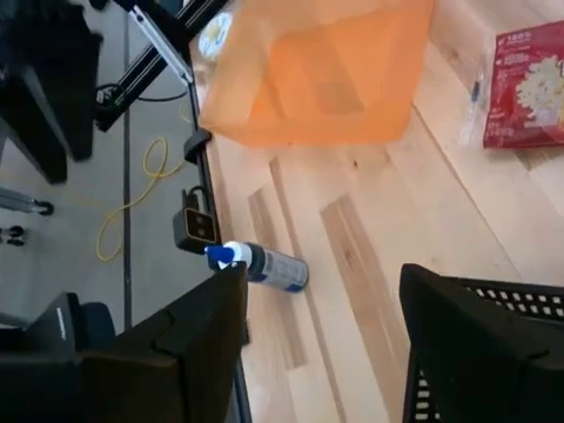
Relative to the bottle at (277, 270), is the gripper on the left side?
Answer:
no
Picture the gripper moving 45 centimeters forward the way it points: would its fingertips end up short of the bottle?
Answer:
no
